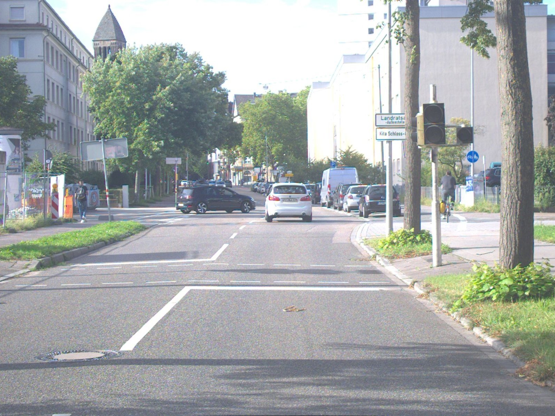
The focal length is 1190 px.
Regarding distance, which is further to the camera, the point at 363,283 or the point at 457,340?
the point at 363,283

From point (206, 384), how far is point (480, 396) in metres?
2.18

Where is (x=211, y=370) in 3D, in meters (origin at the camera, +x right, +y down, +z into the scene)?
(-0.56, 1.38, 10.18)

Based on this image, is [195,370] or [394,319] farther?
[394,319]

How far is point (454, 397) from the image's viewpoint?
9.10m

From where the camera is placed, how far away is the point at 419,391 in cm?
926

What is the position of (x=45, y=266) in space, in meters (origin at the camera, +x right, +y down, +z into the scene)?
(-4.74, 1.19, 24.28)

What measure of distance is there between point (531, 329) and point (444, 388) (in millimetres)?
2894

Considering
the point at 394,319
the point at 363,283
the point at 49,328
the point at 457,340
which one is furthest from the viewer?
the point at 363,283

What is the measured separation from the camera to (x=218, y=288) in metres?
19.0

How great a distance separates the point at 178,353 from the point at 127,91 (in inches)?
2736

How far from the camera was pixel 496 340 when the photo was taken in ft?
38.9

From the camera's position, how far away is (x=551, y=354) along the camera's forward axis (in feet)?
33.8

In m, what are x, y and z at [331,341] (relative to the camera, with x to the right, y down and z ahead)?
(0.55, 1.37, 12.30)

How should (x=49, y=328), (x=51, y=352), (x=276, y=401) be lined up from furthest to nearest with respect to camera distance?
(x=49, y=328) > (x=51, y=352) > (x=276, y=401)

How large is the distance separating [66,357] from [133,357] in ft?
2.09

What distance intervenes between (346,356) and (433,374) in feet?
3.88

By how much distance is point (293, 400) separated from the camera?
348 inches

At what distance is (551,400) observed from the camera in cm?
891

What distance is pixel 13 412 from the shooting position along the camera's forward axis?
827 cm

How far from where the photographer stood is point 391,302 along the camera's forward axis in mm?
16628

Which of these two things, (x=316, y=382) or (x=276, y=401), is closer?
(x=276, y=401)

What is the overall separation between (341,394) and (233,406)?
0.92 metres
